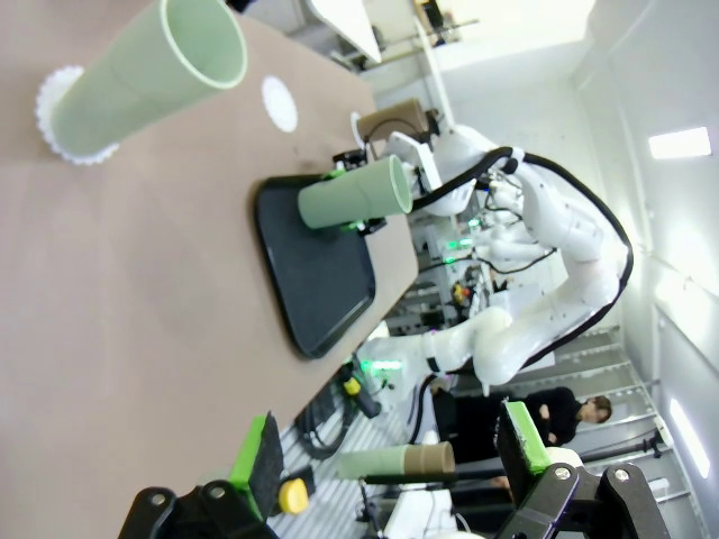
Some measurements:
Q1. whats closer to the camera the surface at (473, 80) or the surface at (214, 412)
A1. the surface at (214, 412)

Q2. The surface at (393, 137) or the surface at (249, 398), which one's closer?
A2. the surface at (249, 398)

Q3. Camera distance of the surface at (401, 431)?
A3. 1.245 m

Q4. The surface at (600, 61) and the surface at (254, 44): which one is nearer to the camera?
A4. the surface at (254, 44)

Q5. Could you work out the distance between the surface at (473, 80) and the surface at (600, 61)?
A5. 1.461 m

